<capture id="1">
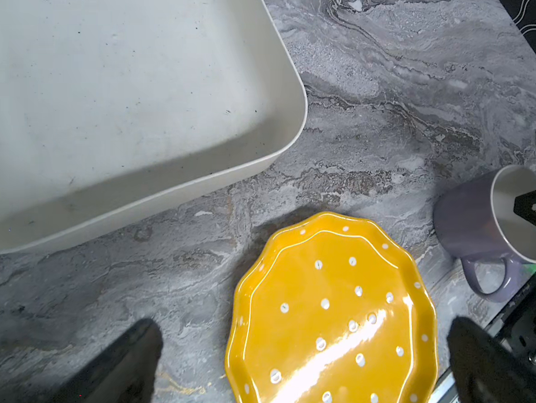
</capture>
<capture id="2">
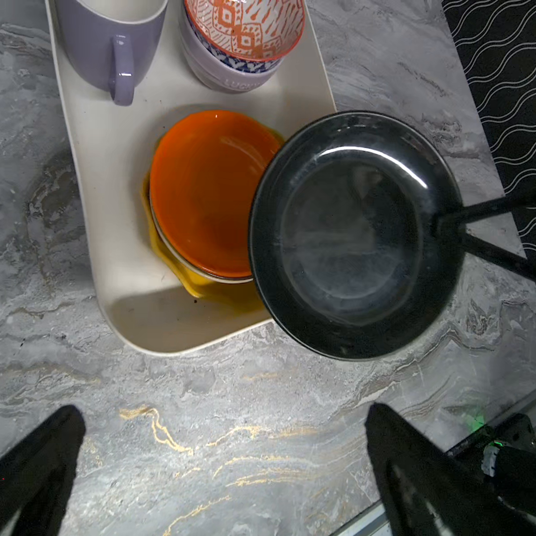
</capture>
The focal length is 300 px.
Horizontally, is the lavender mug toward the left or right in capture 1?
Right
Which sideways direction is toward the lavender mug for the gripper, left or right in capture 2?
Left
